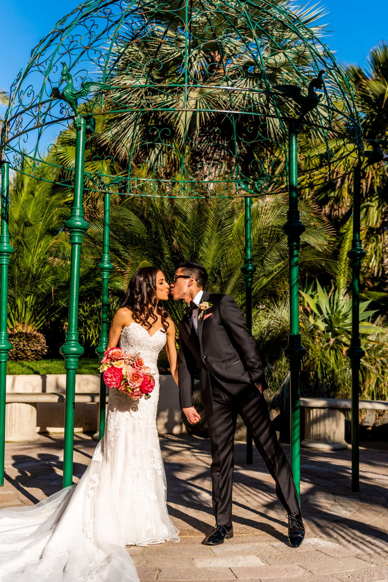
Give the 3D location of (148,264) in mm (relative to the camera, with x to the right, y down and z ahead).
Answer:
(-768, -447, 9156)

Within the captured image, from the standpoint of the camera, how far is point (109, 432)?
3.79 m

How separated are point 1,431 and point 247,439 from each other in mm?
2516

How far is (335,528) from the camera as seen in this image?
381 cm

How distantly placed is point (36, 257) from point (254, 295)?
460 cm

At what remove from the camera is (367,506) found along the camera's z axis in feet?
14.3

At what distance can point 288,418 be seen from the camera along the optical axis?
8.13 meters

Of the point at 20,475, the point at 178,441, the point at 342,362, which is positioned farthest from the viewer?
the point at 342,362

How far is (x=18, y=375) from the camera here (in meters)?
7.87

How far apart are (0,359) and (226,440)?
2378 millimetres

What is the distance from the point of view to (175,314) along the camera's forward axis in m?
9.41

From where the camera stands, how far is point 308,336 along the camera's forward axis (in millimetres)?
9109

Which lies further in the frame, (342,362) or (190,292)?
(342,362)

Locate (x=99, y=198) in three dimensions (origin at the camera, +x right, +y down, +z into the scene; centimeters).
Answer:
(-212, -209, 1213)

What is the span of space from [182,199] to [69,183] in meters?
3.32

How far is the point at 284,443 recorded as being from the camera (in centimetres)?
765

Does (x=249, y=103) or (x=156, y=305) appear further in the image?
(x=249, y=103)

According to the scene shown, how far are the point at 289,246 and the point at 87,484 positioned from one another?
215cm

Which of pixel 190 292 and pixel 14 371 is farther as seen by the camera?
pixel 14 371

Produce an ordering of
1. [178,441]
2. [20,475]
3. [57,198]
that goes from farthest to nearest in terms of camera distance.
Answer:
[57,198], [178,441], [20,475]

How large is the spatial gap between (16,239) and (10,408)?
15.9 ft

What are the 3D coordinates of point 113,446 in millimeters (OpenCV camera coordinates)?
(-558, 1071, 3719)

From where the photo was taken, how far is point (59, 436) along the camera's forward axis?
7473 mm
